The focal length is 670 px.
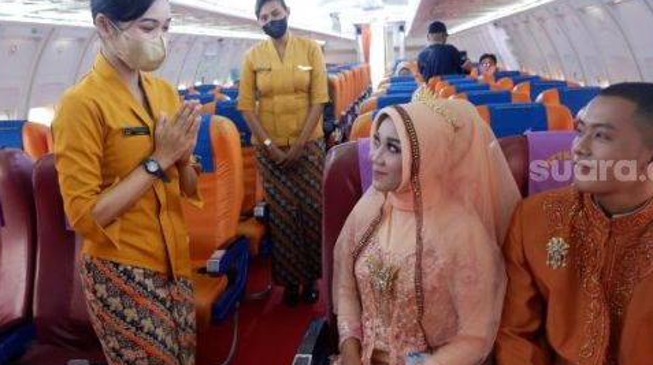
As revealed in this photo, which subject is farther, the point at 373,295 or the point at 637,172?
the point at 373,295

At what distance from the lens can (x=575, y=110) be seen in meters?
5.56

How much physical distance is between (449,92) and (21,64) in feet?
14.7

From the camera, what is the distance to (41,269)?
9.20ft

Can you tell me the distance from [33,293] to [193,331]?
3.16ft

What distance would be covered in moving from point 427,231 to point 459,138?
0.31 m

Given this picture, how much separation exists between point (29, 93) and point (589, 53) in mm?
8181

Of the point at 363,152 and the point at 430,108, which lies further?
the point at 363,152

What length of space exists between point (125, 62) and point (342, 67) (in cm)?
1366

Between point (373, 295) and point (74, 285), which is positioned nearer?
point (373, 295)

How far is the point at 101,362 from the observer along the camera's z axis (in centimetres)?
264

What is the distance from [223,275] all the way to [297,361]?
1304 mm

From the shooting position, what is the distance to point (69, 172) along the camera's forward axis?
1.88 m

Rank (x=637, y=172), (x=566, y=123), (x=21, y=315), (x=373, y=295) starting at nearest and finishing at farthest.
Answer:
(x=637, y=172) < (x=373, y=295) < (x=21, y=315) < (x=566, y=123)

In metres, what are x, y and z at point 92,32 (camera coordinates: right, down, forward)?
(-2.78, -1.79, 7.82)

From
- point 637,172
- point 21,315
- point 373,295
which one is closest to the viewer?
point 637,172

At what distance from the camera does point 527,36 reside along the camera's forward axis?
48.7ft

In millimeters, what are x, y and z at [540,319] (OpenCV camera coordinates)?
(643, 412, 2046)

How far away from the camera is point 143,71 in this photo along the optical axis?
2.14m

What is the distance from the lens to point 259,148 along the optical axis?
4308 mm

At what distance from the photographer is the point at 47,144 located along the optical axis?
505 cm

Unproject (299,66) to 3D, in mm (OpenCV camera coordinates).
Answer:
(-175, -741, 4233)

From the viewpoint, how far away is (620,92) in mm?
1868
